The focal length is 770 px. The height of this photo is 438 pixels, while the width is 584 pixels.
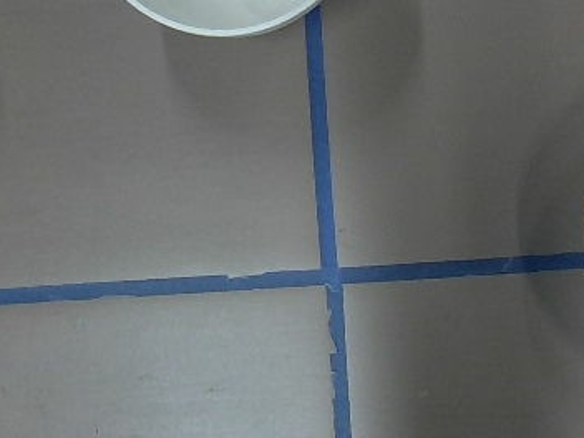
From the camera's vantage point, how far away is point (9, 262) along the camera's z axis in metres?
0.483

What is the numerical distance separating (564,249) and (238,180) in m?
0.199

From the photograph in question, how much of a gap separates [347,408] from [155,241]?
0.155 meters

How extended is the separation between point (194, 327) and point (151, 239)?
6.0 centimetres

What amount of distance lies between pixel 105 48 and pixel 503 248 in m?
0.267

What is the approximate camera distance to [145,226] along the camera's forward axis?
473mm

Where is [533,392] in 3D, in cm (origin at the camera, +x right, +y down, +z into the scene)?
(14.4, 10.3, 44.8)

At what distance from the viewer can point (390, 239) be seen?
457 millimetres

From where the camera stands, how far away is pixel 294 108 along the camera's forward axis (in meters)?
0.463

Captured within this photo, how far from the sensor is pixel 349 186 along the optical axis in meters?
0.459

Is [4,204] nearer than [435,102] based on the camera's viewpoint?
No

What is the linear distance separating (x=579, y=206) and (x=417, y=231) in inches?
3.79

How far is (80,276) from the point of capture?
47.8 centimetres

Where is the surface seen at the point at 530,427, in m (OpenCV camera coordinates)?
(0.142, 0.124, 0.448)

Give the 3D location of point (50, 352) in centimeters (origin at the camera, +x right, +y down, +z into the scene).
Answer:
(-14.9, 8.3, 48.0)

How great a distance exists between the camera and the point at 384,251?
0.457m

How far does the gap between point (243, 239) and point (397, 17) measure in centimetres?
16.0

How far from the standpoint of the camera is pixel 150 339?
0.473 metres

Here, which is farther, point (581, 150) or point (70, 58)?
point (70, 58)

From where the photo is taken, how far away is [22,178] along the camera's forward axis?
1.580ft
